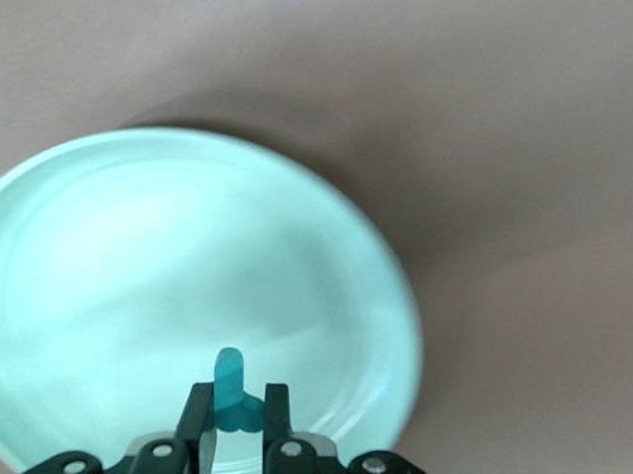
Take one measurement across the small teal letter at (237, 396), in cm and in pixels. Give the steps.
Physical size ≈ 2.6 cm
Edges: (237, 349), (237, 430)
Apparent size = 430 - 349 = 81 px
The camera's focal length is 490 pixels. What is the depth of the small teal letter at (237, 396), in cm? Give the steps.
Depth = focal length · physical size / apparent size = 490 · 2.6 / 81 = 15.7 cm
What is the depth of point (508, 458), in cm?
24.3
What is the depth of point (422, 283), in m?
0.21
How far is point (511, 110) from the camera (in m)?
0.18
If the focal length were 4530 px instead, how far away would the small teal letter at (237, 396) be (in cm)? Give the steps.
Depth = focal length · physical size / apparent size = 4530 · 2.6 / 81 = 145.4 cm
